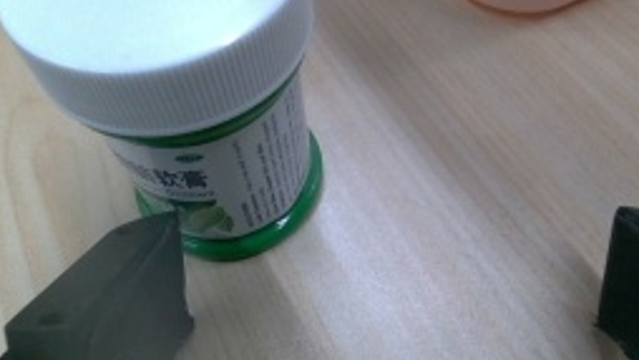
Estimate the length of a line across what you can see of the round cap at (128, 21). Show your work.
True size ≈ 3.8 cm
Edge pixels: (1, 21), (310, 21)
Apparent size = 310 - 1 = 309 px
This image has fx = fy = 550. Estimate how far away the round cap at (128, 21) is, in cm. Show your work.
Depth = focal length × true size / apparent size = 550 × 3.8 / 309 = 6.8 cm
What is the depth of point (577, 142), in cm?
12.1
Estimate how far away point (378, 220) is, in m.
0.11
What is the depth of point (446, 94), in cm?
12.9
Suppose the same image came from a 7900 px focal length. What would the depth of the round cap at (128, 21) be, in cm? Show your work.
Depth = focal length × true size / apparent size = 7900 × 3.8 / 309 = 97.2 cm
